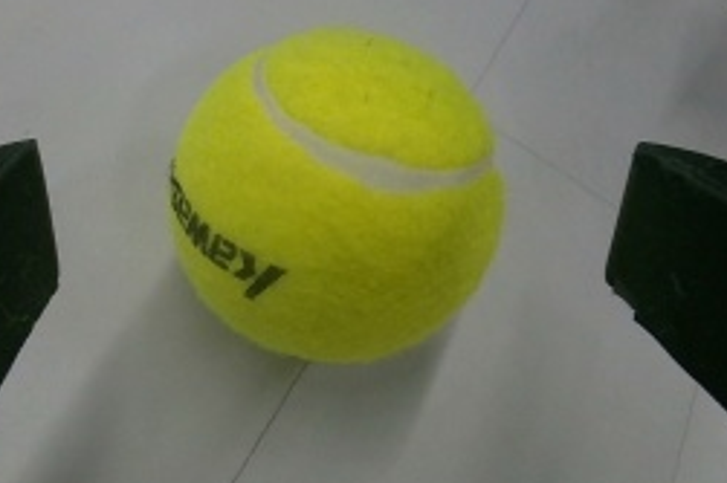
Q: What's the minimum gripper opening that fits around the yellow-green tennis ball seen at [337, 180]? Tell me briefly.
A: 60 millimeters wide.
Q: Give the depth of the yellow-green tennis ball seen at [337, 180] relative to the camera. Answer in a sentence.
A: That's 98 millimeters.
